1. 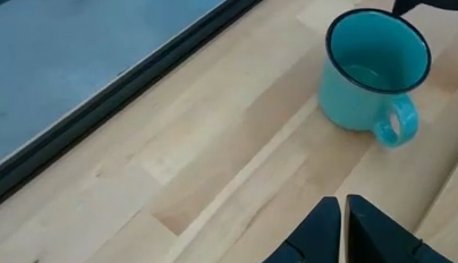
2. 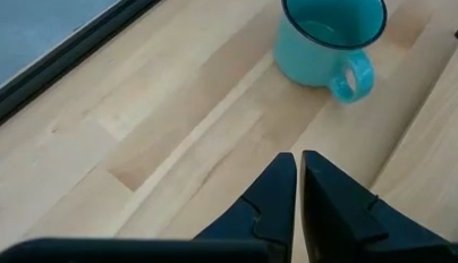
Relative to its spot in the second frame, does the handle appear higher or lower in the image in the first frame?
lower
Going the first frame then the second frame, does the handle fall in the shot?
no
